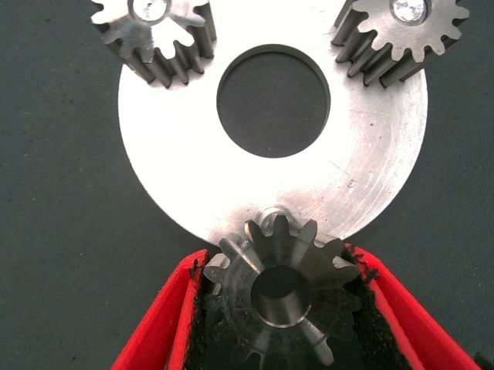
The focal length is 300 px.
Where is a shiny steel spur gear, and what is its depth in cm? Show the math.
Pixel: (162, 38)
Edges: (105, 43), (212, 43)
Size in the image = 212 - 105 = 107 px
Actual size: about 4.0 cm
Distance from the camera = focal length * actual size / size in the image = 300 * 4.0 / 107 = 11.2 cm
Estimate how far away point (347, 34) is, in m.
0.124
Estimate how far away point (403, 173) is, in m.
0.136
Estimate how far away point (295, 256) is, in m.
0.078
